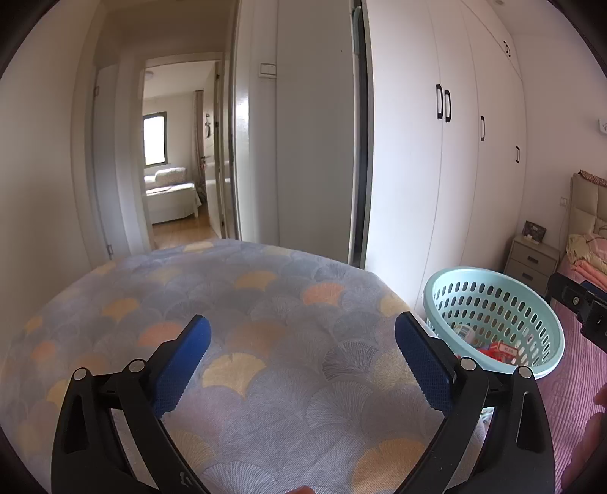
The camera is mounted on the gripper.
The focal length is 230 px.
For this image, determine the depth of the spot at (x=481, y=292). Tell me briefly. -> About 356mm.
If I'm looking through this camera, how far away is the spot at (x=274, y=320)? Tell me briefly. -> Maybe 239mm.
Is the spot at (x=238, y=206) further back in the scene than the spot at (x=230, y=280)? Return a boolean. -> true
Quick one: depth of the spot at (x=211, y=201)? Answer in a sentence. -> The spot at (x=211, y=201) sits about 2709mm away.
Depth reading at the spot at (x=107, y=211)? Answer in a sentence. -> It's roughly 1552mm from the lens.
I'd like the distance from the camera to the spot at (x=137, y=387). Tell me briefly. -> Maybe 50mm.
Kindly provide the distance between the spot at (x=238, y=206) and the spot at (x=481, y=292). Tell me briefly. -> About 936mm, straight-line.
